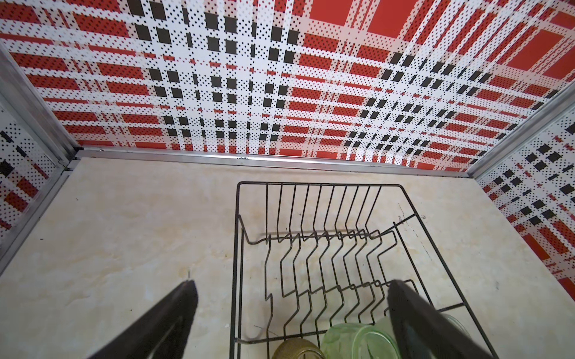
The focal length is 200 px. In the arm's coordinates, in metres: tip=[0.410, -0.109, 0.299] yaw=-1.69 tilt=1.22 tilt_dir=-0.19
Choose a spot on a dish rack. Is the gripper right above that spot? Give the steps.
Dish rack: pixel (312, 292)
Spot straight below the gripper: (251, 352)
Error right in the image: about 0.098 m
Error up in the image: about 0.080 m
Image right, in the arm's axes = (cos(yaw), sin(yaw)) = (cos(-1.69), sin(-1.69)) = (-0.119, -0.993)
Image up, in the arm's axes = (-sin(yaw), cos(yaw)) = (0.993, -0.119)
Move = error right * image right + error up * image up = 0.098 * (-0.119, -0.993) + 0.080 * (0.993, -0.119) = (0.068, -0.107) m
New position = tip + move = (0.410, -0.109) + (0.068, -0.107) = (0.478, -0.216) m
Length of the move = sqrt(0.068^2 + (-0.107)^2) = 0.127 m
Lined up (within 0.02 m)? 0.127 >= 0.02, so no
